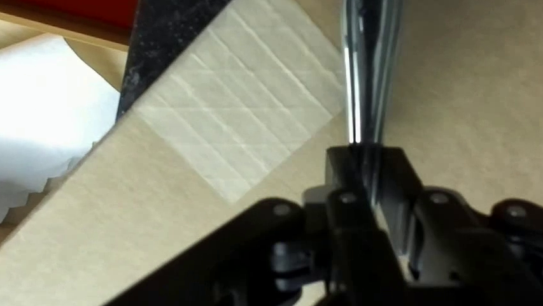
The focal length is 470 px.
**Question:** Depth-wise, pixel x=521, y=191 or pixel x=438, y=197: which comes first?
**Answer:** The nearer to the camera, of pixel x=521, y=191 and pixel x=438, y=197, is pixel x=438, y=197.

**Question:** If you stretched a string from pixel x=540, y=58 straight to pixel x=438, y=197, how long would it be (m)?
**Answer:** distance from pixel x=540, y=58 to pixel x=438, y=197 is roughly 0.087 metres

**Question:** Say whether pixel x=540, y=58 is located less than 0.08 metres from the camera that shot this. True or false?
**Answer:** false

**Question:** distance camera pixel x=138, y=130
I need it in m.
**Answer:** From where the picture was taken, pixel x=138, y=130 is about 0.188 metres away.

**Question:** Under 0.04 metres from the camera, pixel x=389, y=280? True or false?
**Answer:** false

